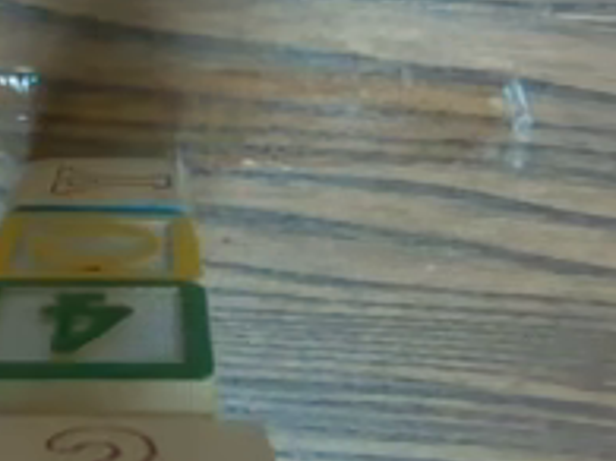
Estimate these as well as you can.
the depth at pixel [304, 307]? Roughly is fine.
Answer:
Its depth is about 20 cm.
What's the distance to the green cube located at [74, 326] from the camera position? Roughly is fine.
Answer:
11 cm from the camera.
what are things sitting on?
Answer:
They're on a wood-grain surface with dark streaks.
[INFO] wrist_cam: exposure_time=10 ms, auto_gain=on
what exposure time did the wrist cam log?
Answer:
The log shows an exposure time of 10 ms.
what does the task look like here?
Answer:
It looks like blocks with numbers or letters on them are being lined up or stacked.
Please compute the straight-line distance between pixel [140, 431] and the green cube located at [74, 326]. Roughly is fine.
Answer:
My estimate is 2 cm.
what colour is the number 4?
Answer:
The 4 is green.
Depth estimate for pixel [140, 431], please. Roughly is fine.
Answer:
Looks like 9 cm.
